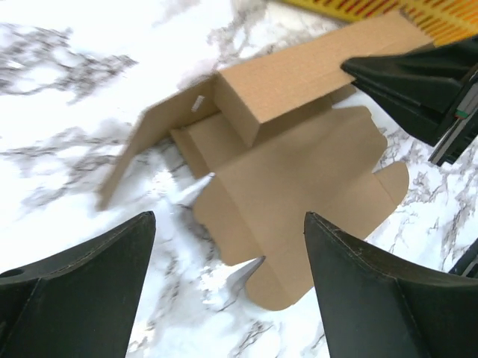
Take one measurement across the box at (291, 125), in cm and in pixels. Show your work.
True size ~ 22.3 cm
Edges: (219, 245), (354, 23)
Size in the image = sqrt((354 - 219)**2 + (245 - 23)**2) = 260 px
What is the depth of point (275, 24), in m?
0.334
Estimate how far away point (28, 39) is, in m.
0.228
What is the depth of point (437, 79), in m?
0.180
